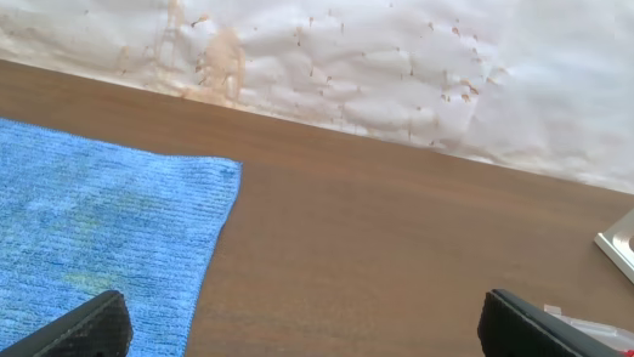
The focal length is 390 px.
Q: how far between point (248, 92) and point (179, 281)
I need it in metres. Return JSON.
A: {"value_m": 0.363}
Q: how far between point (340, 159) and point (225, 141)
I need it in metres. Return JSON.
A: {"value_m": 0.156}
Q: how far between point (552, 190) and point (137, 37)
I need it in metres. Return JSON.
A: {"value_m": 0.662}
Q: distance camera point (552, 190)
I need it in metres. Return JSON.
A: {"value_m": 0.619}
Q: What distance separates point (137, 37) from the camera (metres)? Return JSON.
A: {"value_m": 0.555}
Q: point (179, 281) vs point (225, 141), which is further away
Return JSON.
A: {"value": "point (225, 141)"}
Q: what is distance of point (615, 49) to the camera
I need it in metres. Return JSON.
A: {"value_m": 0.576}
